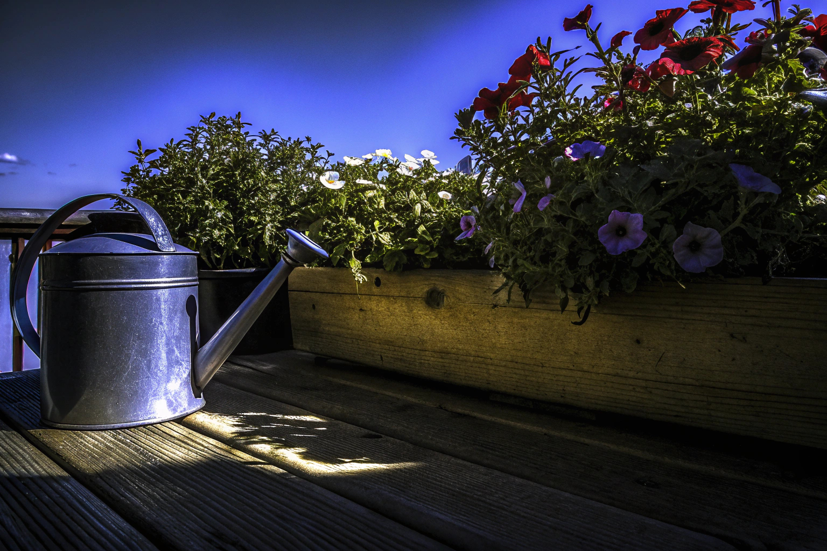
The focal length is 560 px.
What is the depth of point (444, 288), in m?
0.818
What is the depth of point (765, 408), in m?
0.584
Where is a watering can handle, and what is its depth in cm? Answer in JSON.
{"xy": [43, 238], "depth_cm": 70.6}
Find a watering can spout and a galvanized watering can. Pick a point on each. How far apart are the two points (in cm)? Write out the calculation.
Watering can spout: at (251, 309), depth ≈ 72.5 cm
Galvanized watering can: at (127, 322), depth ≈ 65.5 cm
Gap in the image plane ≈ 12.4 cm
Depth gap = 72.5 - 65.5 = 7.0 cm
Distance = √(gap in the image plane² + depth gap²) = √(12.4² + 7.0²) = 14.2 cm
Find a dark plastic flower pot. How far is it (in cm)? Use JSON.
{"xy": [231, 298], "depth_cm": 105.3}
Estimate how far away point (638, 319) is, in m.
0.647
